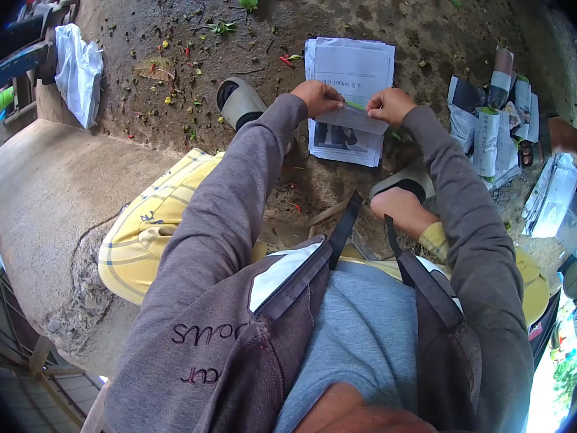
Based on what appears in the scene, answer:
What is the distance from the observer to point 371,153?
490 millimetres

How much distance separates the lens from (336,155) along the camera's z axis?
1.671 ft

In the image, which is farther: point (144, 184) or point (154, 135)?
point (154, 135)

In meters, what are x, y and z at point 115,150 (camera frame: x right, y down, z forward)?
(-0.639, -0.242, 0.608)

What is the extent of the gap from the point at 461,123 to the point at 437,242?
10.70 inches

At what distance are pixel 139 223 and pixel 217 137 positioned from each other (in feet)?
1.318

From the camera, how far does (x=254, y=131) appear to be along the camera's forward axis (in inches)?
12.18

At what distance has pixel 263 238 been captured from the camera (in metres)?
0.784

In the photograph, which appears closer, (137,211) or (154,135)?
(137,211)

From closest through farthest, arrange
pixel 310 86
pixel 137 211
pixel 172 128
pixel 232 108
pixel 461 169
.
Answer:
1. pixel 461 169
2. pixel 137 211
3. pixel 310 86
4. pixel 232 108
5. pixel 172 128

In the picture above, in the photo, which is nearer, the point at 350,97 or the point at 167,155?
the point at 350,97

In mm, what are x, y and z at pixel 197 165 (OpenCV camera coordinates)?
(-175, -98, 393)

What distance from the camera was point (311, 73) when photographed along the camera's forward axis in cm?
41.4

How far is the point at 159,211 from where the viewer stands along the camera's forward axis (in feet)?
0.943

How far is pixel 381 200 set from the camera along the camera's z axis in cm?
46.9

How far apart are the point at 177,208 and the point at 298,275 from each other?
0.716 ft

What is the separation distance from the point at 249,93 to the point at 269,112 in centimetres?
19.1

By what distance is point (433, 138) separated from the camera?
0.259 meters

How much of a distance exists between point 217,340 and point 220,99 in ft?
1.703

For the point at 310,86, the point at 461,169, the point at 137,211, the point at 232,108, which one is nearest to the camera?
the point at 461,169

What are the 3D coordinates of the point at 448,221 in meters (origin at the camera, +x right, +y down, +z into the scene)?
(0.238, 0.007, 0.268)

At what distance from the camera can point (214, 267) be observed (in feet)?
0.718

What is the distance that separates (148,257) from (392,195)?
1.577 ft
